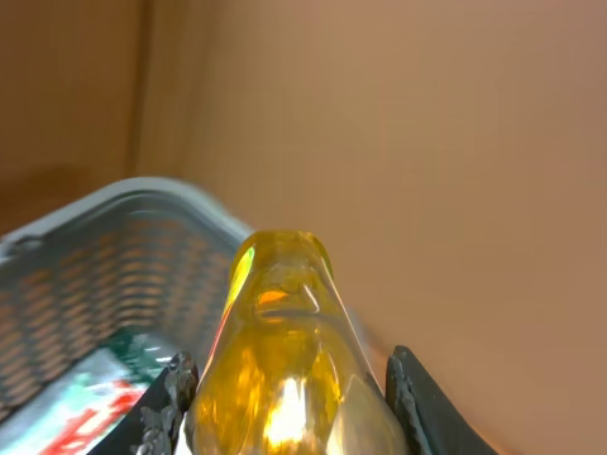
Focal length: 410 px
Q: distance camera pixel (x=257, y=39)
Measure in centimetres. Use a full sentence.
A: The depth of pixel (x=257, y=39) is 51.5 centimeters.
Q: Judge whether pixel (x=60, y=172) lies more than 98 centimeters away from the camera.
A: Nope.
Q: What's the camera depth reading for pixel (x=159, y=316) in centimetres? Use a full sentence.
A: The estimated depth of pixel (x=159, y=316) from the camera is 52.3 centimeters.
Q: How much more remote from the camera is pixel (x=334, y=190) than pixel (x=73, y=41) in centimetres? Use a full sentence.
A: How much farther pixel (x=334, y=190) is than pixel (x=73, y=41) from the camera: 14.3 centimeters.
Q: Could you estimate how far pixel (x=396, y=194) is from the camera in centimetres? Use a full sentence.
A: As far as I can tell, pixel (x=396, y=194) is 51.8 centimeters from the camera.
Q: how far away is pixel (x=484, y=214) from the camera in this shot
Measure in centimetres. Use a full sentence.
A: The z-distance from the camera to pixel (x=484, y=214) is 46.6 centimeters.
